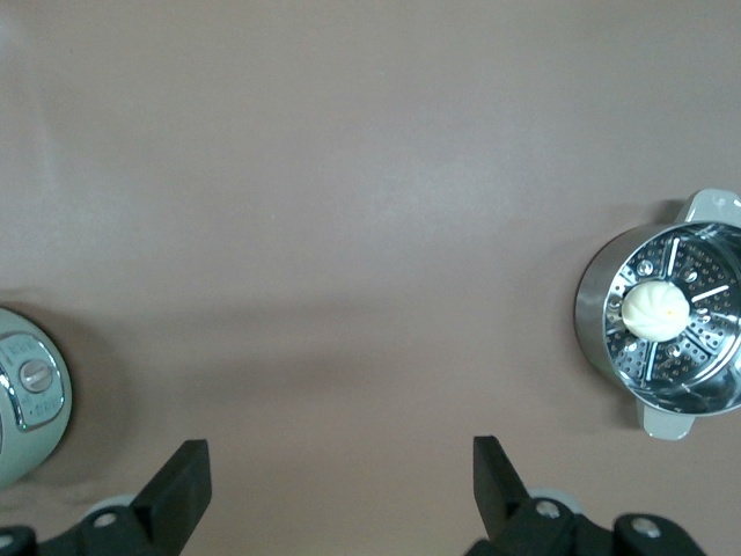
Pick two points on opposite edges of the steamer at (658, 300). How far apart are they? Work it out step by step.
Real size ≈ 26.8 cm
Edge pixels: (658, 226), (658, 437)
Apparent size = 437 − 226 = 211 px
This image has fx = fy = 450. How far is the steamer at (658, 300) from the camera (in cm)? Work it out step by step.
Distance from the camera = focal length × real size / apparent size = 450 × 26.8 / 211 = 57.2 cm
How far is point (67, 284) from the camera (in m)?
0.608
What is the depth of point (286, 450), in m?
0.627
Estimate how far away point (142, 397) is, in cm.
62.2
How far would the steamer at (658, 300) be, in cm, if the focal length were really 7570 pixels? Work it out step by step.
Distance from the camera = focal length × real size / apparent size = 7570 × 26.8 / 211 = 961.5 cm
